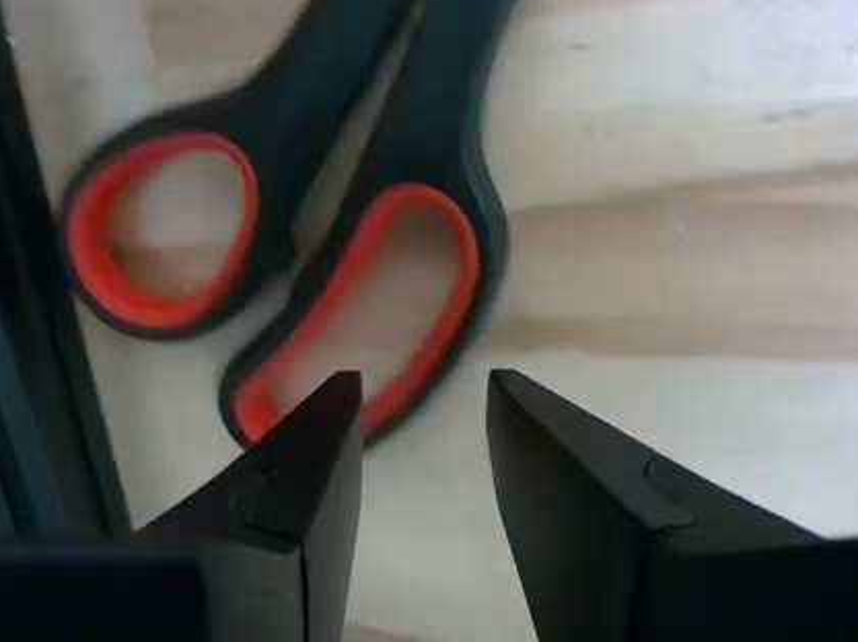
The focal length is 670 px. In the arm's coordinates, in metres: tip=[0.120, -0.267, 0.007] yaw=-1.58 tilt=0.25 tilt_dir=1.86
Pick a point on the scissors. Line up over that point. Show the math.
Scissors: at (270, 124)
Spot straight below the gripper: (438, 355)
Gap right in the image ≈ -0.031 m
Gap up in the image ≈ 0.040 m
Image right, in the arm's axes = (cos(yaw), sin(yaw)) = (cos(-1.58), sin(-1.58)) = (-0.009, -1.000)
Image up, in the arm's axes = (-sin(yaw), cos(yaw)) = (1.000, -0.009)
Move = gap right * image right + gap up * image up = -0.031 * (-0.009, -1.000) + 0.040 * (1.000, -0.009) = (0.040, 0.031) m
Target = tip + move = (0.120, -0.267) + (0.040, 0.031) = (0.160, -0.236) m
Distance to move = sqrt(0.040^2 + 0.031^2) = 0.051 m
Already lined up (within 0.02 m)? 0.051 >= 0.02, so no
